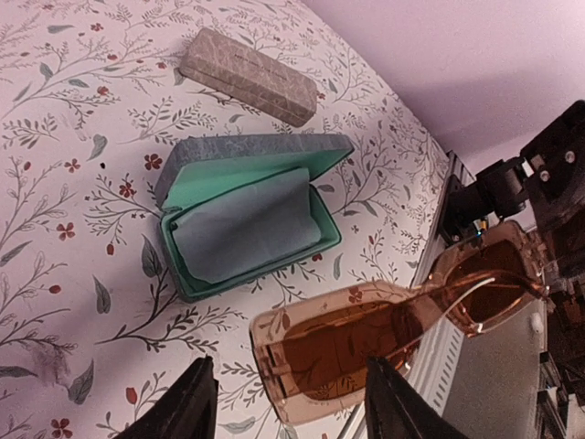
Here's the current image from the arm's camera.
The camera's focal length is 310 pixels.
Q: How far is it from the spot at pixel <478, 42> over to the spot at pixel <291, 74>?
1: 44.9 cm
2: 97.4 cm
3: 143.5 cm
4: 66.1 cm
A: 1
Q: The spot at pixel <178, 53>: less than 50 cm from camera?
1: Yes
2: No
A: 1
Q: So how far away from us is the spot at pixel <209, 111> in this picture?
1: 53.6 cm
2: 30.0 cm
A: 2
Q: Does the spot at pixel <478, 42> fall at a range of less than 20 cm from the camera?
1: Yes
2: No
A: 2
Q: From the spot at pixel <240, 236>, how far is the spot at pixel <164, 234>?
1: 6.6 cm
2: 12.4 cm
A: 1
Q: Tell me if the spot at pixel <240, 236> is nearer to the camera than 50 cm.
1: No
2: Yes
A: 2
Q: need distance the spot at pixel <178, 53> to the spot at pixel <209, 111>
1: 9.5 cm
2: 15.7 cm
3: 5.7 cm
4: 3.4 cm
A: 1
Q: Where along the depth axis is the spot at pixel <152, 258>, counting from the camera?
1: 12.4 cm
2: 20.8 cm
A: 2
